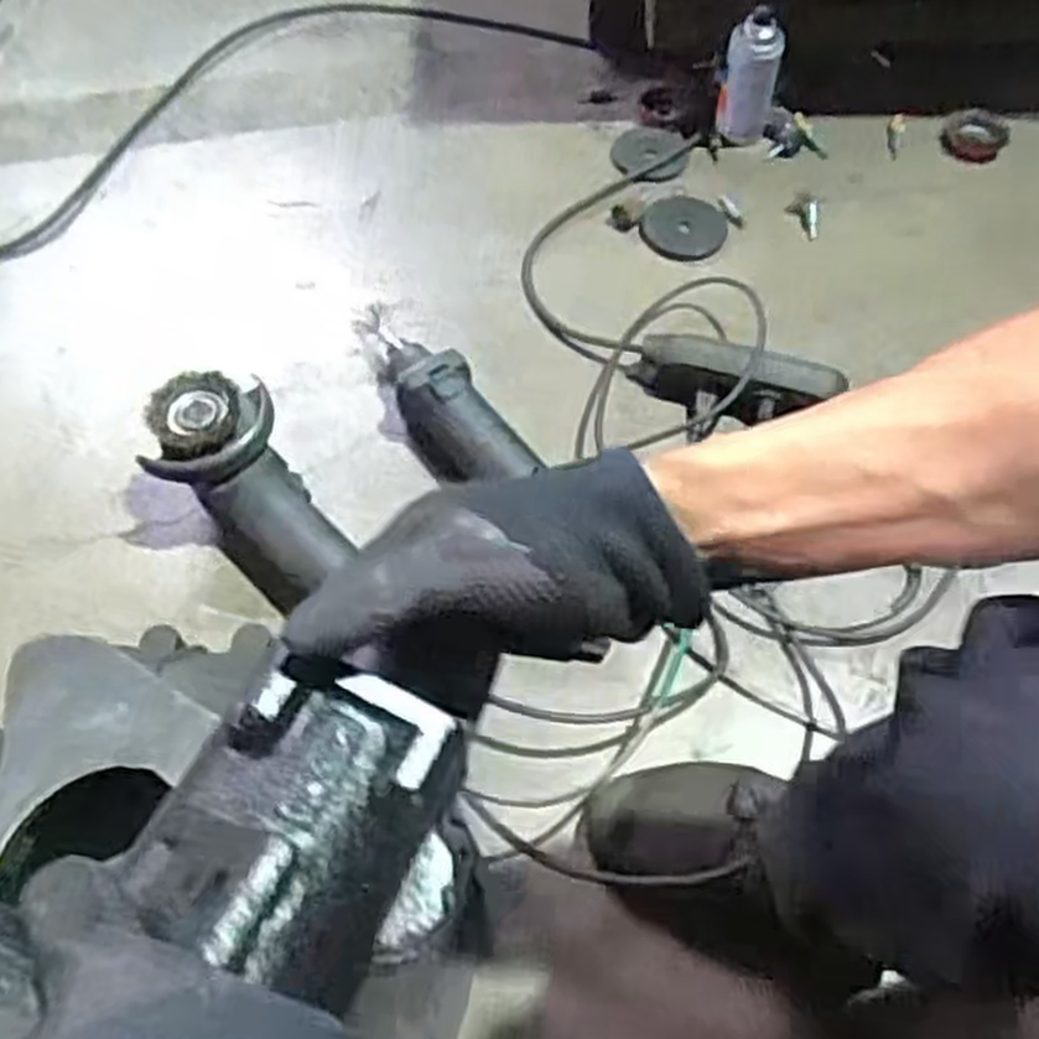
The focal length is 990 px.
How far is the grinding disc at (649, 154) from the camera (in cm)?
115.4
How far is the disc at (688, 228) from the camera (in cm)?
108.7
